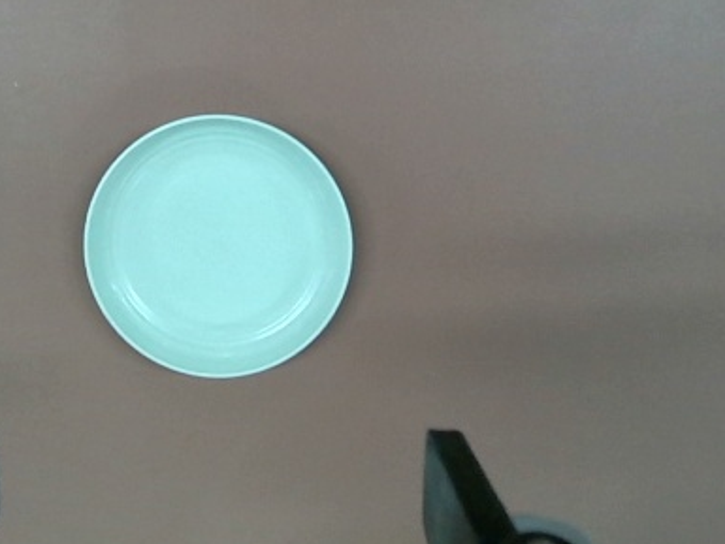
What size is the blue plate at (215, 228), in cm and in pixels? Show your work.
Real span ~ 19.7 cm
Edge pixels: (85, 246), (351, 246)
Span in pixels = 351 - 85 = 266 px
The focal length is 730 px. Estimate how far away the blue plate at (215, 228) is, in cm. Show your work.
Distance = focal length * real span / span in pixels = 730 * 19.7 / 266 = 54.1 cm
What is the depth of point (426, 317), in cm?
57.0
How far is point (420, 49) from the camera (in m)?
0.545
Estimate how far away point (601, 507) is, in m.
0.588
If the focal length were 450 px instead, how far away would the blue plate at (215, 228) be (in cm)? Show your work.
Distance = focal length * real span / span in pixels = 450 * 19.7 / 266 = 33.3 cm
